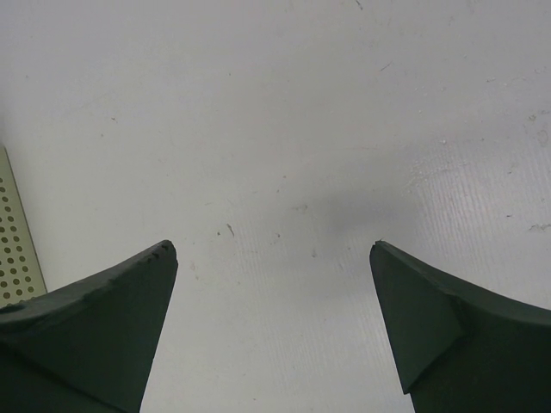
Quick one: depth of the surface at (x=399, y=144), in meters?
0.316 meters
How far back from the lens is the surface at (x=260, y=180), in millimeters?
364 millimeters
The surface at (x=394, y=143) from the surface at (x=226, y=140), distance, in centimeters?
17.8 centimeters
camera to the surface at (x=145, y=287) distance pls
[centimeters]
11.4 centimeters
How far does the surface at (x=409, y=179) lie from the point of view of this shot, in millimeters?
315 millimeters
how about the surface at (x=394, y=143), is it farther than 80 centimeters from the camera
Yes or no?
no
